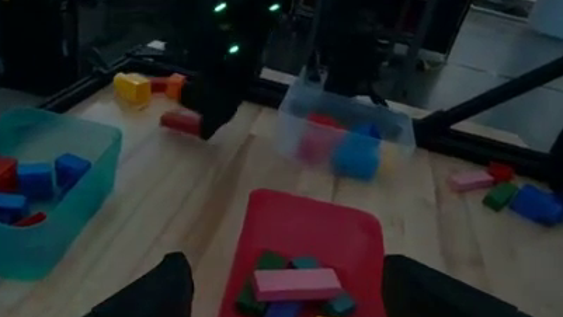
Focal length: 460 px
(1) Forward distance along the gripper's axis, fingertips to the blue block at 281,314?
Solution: 22.8 centimeters.
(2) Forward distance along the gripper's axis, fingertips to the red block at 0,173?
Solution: 32.7 centimeters.
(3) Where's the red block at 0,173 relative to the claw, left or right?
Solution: Left.
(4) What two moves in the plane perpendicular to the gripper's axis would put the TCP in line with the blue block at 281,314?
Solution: Right 1.4 centimeters and down 16.5 centimeters.
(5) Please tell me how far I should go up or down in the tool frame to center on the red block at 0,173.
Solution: Down 7.2 centimeters.
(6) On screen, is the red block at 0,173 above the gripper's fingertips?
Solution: Yes.
